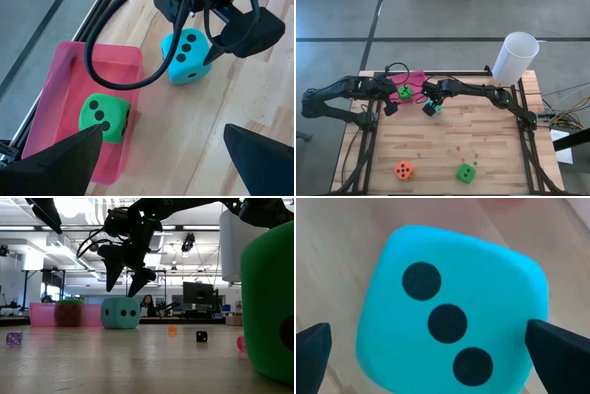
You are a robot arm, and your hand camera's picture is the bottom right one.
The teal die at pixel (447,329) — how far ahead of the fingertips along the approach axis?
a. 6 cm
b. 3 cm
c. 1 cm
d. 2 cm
c
